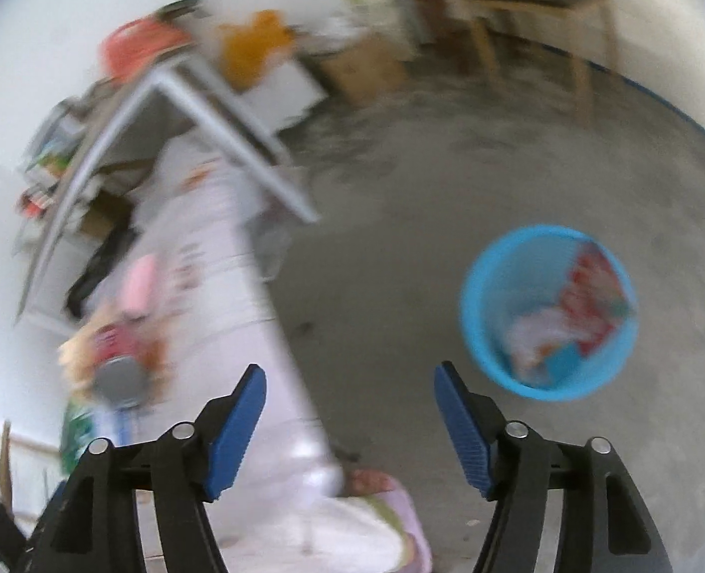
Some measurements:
Query: Find the depth of pixel (321,507). (in centimeters) A rough figure will do. Reply in plain English.
Result: It's 16 centimeters away.
Query: For the log: distance between pixel (233,363) and pixel (418,53)? (in centimeters) A rough figure will do. Reply in plain English.
Result: Around 164 centimeters, point to point.
Query: How far away does pixel (418,53) sit from the point where this was shot? (in centimeters) A rough figure will do. Reply in plain English.
Result: Around 122 centimeters.
Query: Along the viewing direction, how far away is pixel (269,332)? (in centimeters) A rough figure will do. Reply in plain English.
Result: It's roughly 24 centimeters from the lens.
Query: Estimate how far from the lens pixel (531,180) is. (in centimeters) A rough figure will do. Reply in plain English.
Result: 65 centimeters.
Query: In this image, which is closer: pixel (544,168) or pixel (286,385)? Reply in plain English.
Result: The closer one is pixel (286,385).
Query: What depth does the camera see pixel (233,363) at? (in centimeters) A rough figure will do. Reply in plain English.
Result: Roughly 22 centimeters from the viewpoint.
